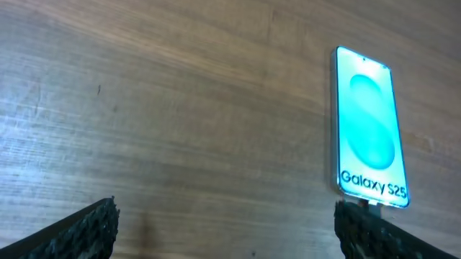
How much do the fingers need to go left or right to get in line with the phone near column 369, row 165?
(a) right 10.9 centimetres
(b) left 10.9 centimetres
(a) right 10.9 centimetres
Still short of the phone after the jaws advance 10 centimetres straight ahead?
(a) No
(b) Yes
(a) No
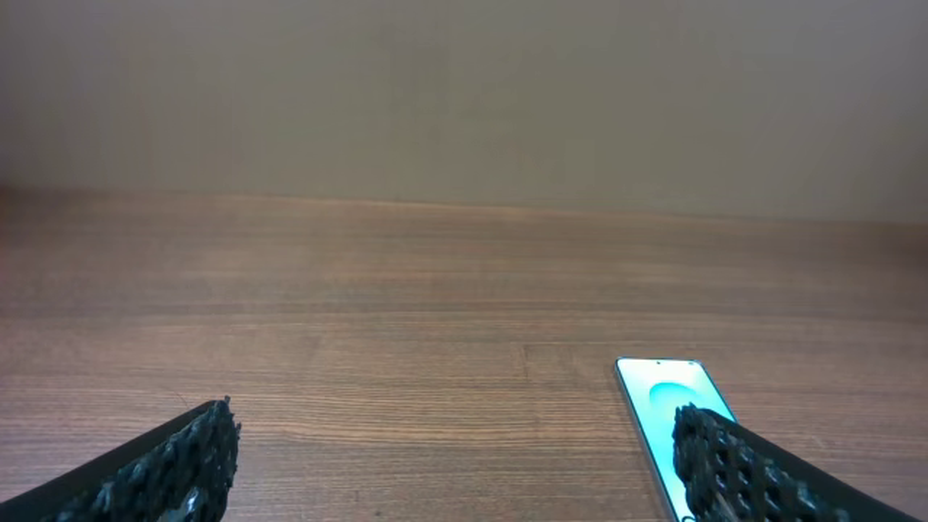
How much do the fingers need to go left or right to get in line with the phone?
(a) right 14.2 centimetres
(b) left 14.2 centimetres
(a) right 14.2 centimetres
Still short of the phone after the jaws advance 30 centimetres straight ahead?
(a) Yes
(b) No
(b) No
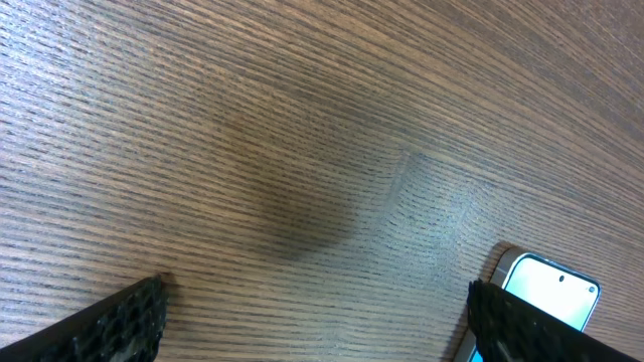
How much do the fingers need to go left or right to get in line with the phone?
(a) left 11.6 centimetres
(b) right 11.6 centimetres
(b) right 11.6 centimetres
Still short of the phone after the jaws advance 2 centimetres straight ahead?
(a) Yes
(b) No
(a) Yes
